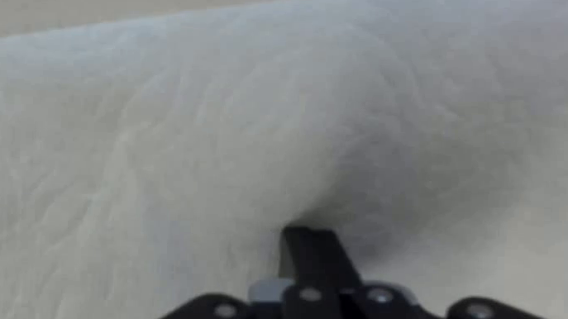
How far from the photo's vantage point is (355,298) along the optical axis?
129mm

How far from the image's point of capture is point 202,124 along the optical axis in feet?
0.498

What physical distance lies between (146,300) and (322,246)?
5.0 cm

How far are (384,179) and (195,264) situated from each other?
5.5cm

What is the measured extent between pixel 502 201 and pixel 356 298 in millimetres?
67

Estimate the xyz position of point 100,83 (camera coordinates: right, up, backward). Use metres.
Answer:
(-0.044, 0.019, -0.143)

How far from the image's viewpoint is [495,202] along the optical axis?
0.176 meters

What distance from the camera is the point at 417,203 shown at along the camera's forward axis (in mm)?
171

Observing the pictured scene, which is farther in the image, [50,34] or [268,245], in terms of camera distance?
[268,245]

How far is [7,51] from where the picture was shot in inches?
5.36

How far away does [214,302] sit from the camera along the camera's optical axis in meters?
0.119

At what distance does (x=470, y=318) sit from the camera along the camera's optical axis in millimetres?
123

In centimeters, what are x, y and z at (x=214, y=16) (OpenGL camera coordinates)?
(-1.7, 3.3, -14.4)

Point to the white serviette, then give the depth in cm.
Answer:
(11,177), 14.5 cm

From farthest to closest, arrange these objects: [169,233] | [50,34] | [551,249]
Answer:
1. [551,249]
2. [169,233]
3. [50,34]

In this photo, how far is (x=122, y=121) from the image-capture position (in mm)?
147

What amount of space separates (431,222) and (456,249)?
0.012 meters
